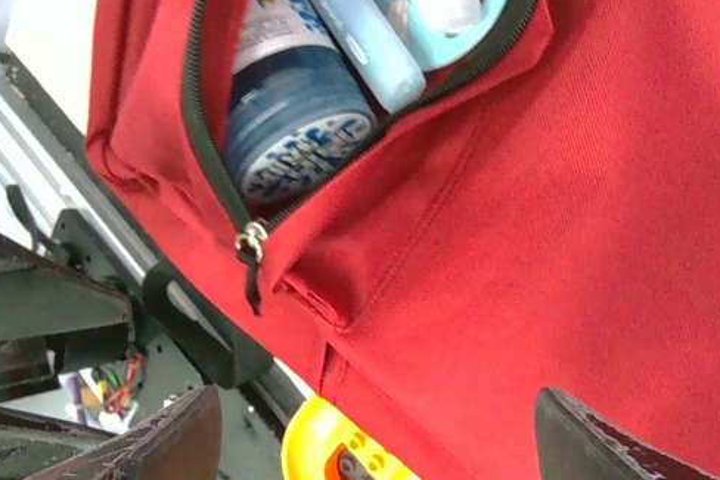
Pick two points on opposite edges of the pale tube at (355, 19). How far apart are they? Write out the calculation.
Real size ≈ 2.0 cm
Edge pixels: (333, 35), (377, 5)
Size in the image = √((377 − 333)² + (35 − 5)²) = 53 px
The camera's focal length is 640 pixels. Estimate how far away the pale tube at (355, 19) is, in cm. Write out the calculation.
Distance = focal length × real size ÷ size in the image = 640 × 2.0 ÷ 53 = 24.2 cm
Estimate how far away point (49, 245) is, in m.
0.51
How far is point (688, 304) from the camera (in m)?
0.21
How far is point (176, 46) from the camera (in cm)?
23.8
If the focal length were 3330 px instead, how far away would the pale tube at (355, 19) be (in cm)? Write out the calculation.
Distance = focal length × real size ÷ size in the image = 3330 × 2.0 ÷ 53 = 125.7 cm
